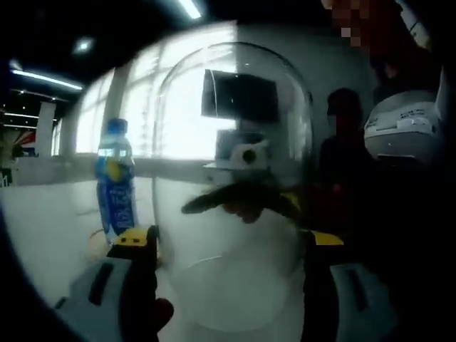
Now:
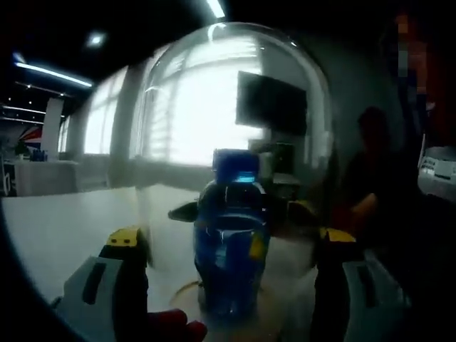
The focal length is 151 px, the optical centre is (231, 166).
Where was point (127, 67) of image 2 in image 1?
[114, 69]
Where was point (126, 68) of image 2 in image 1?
[113, 70]
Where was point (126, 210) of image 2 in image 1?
hidden
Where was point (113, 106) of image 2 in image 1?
[102, 107]
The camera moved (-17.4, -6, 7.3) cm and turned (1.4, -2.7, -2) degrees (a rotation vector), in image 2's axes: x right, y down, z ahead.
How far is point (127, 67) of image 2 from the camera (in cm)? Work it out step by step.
Same point in image 1: (114, 69)
Lens distortion: too large to triangulate
Estimated depth ≈ 182.8 cm
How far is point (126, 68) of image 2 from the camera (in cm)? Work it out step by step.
Same point in image 1: (113, 70)
Lens distortion: too large to triangulate
Estimated depth ≈ 183.8 cm
